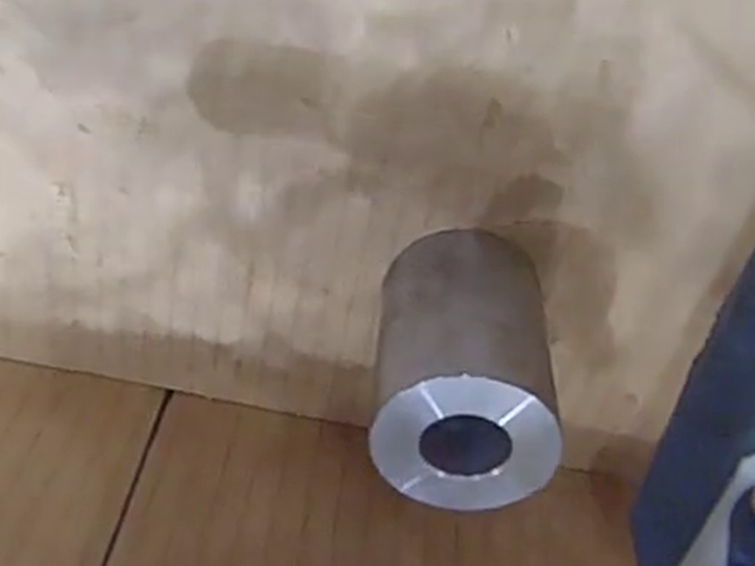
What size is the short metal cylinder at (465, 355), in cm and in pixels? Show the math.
Actual size: about 6.3 cm
Endpoints: (465, 228), (465, 510)
Size in pixels = 510 - 228 = 282 px
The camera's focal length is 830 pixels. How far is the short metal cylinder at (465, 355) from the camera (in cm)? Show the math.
Distance = focal length * actual size / size in pixels = 830 * 6.3 / 282 = 18.5 cm
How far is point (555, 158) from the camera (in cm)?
18.9
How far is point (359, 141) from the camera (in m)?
0.19
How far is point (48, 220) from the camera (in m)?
0.21
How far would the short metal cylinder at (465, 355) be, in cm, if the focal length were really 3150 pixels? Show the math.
Distance = focal length * actual size / size in pixels = 3150 * 6.3 / 282 = 70.4 cm
